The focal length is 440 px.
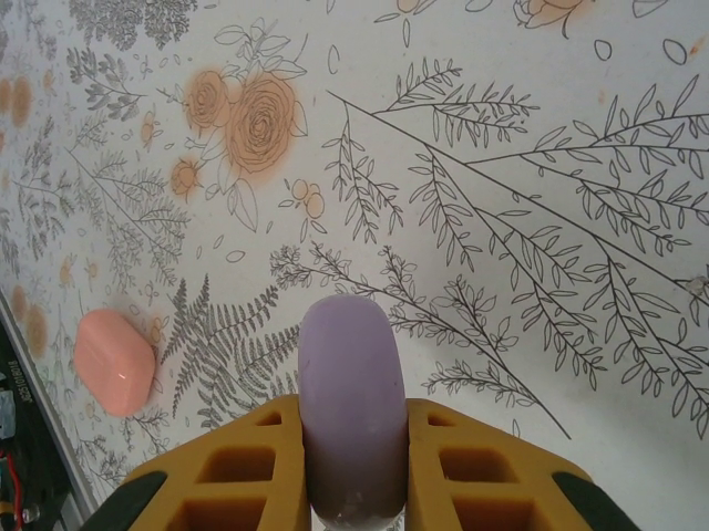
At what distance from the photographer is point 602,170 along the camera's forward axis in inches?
4.39

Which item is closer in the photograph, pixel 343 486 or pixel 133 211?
pixel 343 486

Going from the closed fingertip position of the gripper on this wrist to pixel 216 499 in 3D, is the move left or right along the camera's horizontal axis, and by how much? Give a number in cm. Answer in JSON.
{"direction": "left", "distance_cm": 1.9}

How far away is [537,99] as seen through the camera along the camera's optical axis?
0.395 ft

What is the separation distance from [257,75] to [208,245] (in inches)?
3.11

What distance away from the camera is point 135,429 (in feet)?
0.80

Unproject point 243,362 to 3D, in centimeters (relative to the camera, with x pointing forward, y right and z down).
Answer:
(19.1, -4.9, 4.3)

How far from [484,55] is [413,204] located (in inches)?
1.91

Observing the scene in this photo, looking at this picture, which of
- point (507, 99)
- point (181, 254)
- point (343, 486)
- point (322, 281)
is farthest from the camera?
point (181, 254)

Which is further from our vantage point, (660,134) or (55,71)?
(55,71)

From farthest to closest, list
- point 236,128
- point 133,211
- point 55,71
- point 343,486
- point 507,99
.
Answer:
point 55,71
point 133,211
point 236,128
point 507,99
point 343,486

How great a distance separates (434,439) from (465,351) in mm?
63

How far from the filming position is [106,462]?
26.2cm

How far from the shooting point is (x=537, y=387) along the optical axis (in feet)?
0.40

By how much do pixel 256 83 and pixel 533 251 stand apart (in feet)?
0.44

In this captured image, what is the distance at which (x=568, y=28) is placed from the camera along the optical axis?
0.12 metres

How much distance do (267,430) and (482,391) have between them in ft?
0.25

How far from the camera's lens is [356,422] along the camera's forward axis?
0.243 ft

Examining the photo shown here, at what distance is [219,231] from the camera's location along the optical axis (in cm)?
20.0

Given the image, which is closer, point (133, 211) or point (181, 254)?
point (181, 254)

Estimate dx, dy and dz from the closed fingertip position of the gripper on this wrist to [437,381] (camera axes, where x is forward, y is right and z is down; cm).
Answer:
(4.5, 2.5, 0.3)

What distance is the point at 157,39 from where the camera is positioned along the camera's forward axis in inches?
9.06

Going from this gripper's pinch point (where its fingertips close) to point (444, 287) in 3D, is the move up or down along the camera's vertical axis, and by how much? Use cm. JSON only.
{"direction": "up", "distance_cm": 2.7}

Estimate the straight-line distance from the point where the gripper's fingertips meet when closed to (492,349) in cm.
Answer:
5.3

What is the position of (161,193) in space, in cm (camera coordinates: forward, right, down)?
(22.8, -10.2, -3.8)

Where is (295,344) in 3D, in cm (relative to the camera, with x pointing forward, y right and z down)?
(17.3, -2.4, 3.2)

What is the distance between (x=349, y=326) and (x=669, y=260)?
80 millimetres
